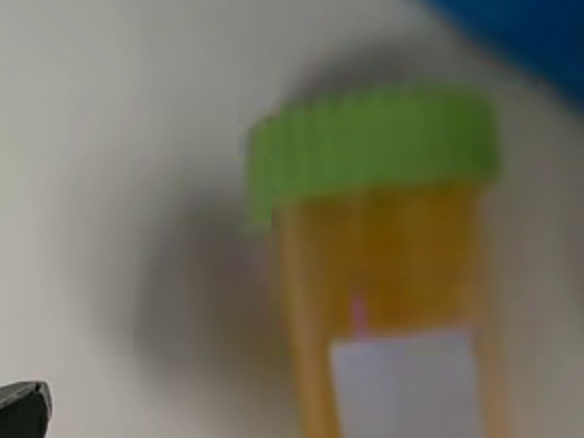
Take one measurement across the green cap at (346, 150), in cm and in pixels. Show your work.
Physical span ≈ 3.3 cm
Edges: (249, 170), (492, 122)
Apparent span = √((492 − 249)² + (170 − 122)²) = 248 px
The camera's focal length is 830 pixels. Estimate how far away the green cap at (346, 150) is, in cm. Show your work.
Distance from the camera = focal length × physical span ÷ apparent span = 830 × 3.3 ÷ 248 = 11.0 cm
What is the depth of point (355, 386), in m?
0.11
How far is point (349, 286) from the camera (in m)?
0.11
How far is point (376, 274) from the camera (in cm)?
10.5
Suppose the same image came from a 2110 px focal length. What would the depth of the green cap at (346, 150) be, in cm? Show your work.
Distance from the camera = focal length × physical span ÷ apparent span = 2110 × 3.3 ÷ 248 = 28.1 cm
